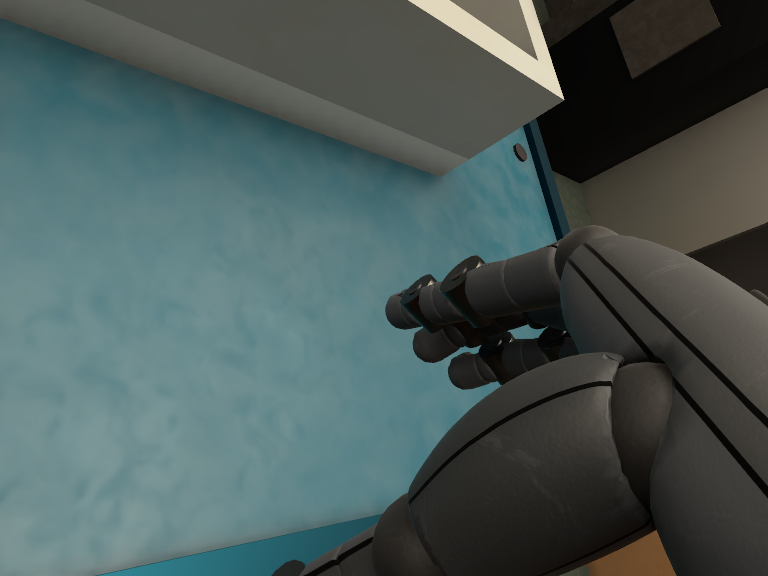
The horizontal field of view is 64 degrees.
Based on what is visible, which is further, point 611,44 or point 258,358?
point 611,44

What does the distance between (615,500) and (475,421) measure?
0.067 ft

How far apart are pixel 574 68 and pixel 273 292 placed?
303.9cm

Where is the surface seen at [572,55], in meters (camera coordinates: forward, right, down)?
(3.146, 0.963, -1.187)

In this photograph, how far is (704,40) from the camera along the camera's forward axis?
2.691 metres

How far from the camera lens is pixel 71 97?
444 millimetres

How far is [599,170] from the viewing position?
336.2cm

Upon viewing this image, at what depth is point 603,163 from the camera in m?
3.291

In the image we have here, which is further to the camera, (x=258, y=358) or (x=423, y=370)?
(x=423, y=370)

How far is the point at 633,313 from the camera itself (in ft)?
0.287

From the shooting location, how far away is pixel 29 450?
0.347m

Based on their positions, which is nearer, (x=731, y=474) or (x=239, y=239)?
(x=731, y=474)

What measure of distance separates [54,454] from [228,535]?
12.3 centimetres

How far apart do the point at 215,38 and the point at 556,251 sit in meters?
0.438

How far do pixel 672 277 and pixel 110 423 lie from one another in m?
0.371

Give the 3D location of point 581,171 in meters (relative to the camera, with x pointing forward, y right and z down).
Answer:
(3.334, 1.069, -0.630)

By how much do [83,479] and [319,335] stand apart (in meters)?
0.219

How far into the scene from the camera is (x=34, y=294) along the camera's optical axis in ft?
1.241

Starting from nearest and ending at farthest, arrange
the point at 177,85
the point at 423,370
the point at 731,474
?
the point at 731,474
the point at 177,85
the point at 423,370

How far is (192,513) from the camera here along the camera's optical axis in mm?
398

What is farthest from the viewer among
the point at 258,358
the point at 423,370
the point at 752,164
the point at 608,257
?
the point at 752,164

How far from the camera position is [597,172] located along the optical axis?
11.094 ft

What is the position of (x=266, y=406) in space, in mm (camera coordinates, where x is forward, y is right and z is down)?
(467, -89, 90)
